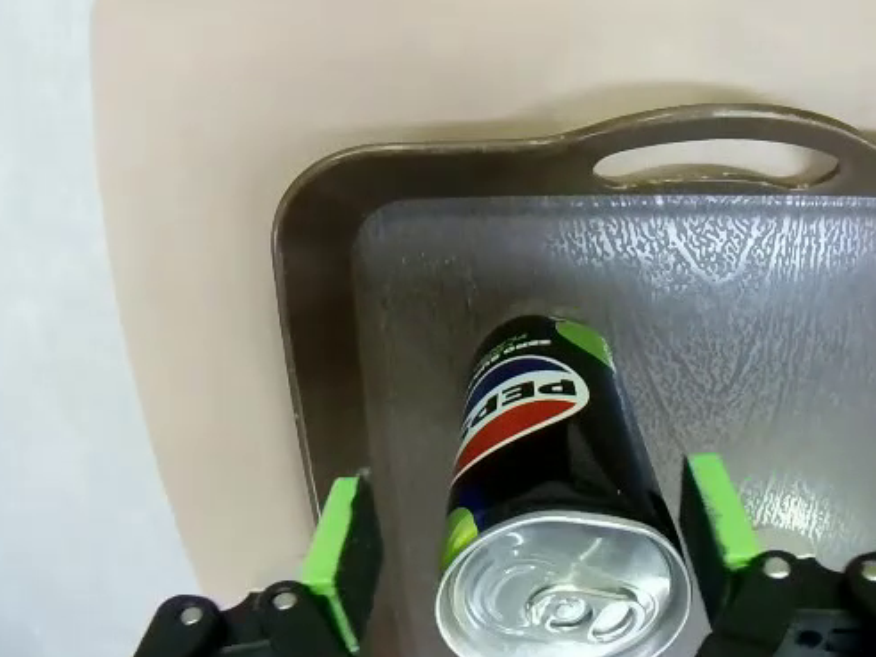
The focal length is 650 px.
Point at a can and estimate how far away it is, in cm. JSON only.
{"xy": [565, 579], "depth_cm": 11.2}
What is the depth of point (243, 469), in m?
0.246
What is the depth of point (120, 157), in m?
0.208
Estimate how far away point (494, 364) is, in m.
0.182
